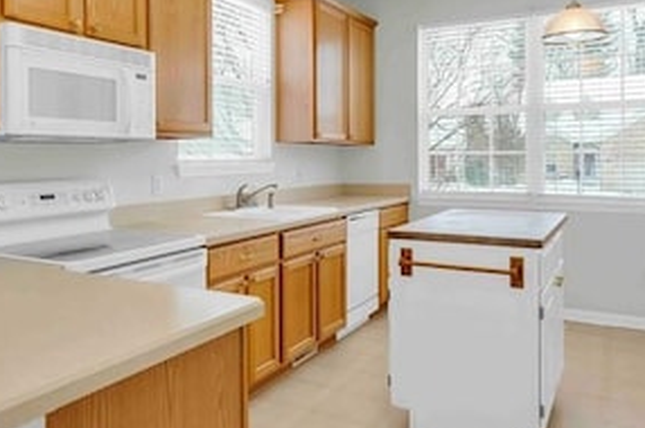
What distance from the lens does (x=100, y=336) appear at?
3.71 feet

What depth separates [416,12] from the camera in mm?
5123

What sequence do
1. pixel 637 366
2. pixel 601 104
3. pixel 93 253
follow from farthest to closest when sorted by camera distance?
pixel 601 104, pixel 637 366, pixel 93 253

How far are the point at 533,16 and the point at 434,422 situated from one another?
129 inches

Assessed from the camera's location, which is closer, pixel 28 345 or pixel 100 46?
pixel 28 345

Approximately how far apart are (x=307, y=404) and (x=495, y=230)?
1.27 m

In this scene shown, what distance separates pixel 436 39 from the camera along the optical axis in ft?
16.8

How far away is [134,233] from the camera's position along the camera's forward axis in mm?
2746

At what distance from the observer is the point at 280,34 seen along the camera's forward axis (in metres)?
4.32

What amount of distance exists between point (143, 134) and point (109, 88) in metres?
0.27

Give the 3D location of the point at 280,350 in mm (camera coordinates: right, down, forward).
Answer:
(-247, 722, 3374)

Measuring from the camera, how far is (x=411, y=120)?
5233mm

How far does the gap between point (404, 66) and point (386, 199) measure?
1169 millimetres

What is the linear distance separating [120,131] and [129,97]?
6.1 inches

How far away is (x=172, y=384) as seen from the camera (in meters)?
1.27

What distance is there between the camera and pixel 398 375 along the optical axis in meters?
2.85

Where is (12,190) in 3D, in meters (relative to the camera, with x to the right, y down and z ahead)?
(-1.24, -0.10, 2.29)

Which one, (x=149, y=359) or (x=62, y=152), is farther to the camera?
(x=62, y=152)

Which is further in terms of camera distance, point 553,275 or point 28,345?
point 553,275

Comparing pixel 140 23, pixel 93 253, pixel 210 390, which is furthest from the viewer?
pixel 140 23

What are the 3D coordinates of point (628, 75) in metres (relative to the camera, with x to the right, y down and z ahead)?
(2.16, -1.02, 4.53)

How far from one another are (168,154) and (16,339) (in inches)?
91.1

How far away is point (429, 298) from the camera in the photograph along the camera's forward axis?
2.72 metres
